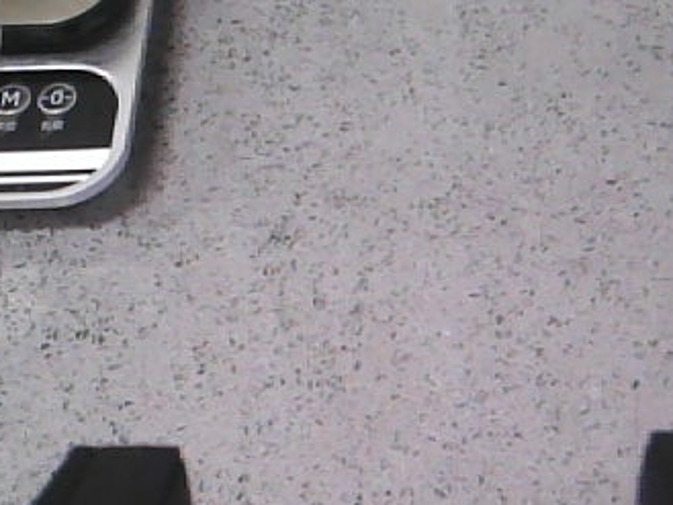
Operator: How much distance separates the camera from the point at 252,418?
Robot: Around 0.280 m.
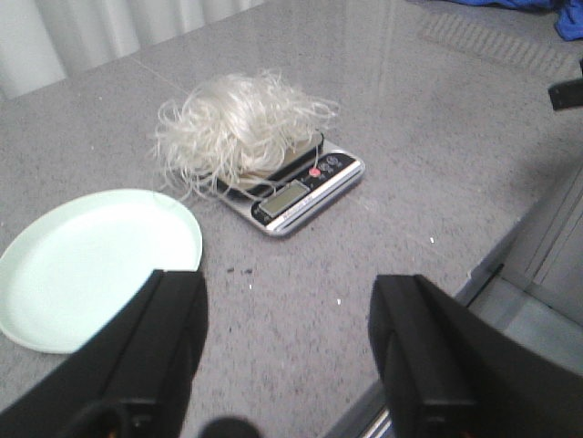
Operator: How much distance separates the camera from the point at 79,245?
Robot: Around 0.442 m.
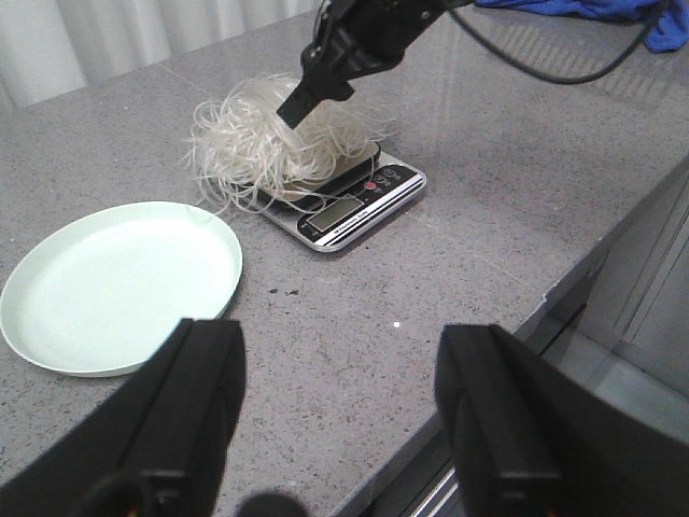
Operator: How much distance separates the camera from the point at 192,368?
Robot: Around 0.093 m.
